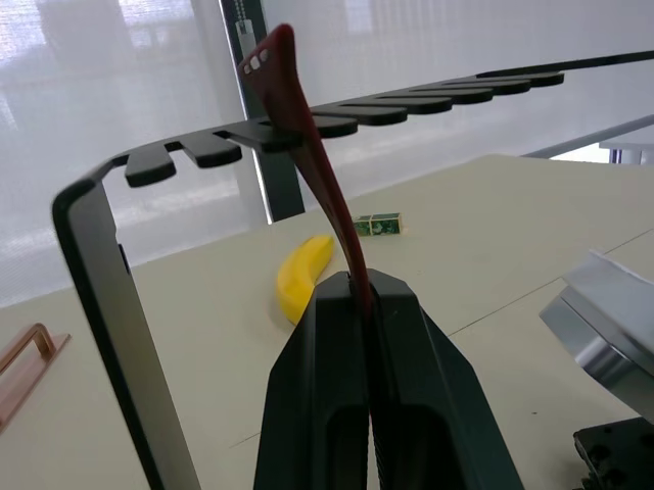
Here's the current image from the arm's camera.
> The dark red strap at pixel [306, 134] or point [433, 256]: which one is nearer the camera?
Should be the dark red strap at pixel [306, 134].
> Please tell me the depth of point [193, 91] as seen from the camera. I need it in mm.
Depth: 642 mm.
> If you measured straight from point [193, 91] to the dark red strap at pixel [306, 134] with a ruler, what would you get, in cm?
Just about 65.6 cm.
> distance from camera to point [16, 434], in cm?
Its depth is about 28.1 cm.
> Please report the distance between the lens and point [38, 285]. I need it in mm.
Roughly 621 mm from the viewpoint.
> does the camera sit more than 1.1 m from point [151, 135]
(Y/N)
N
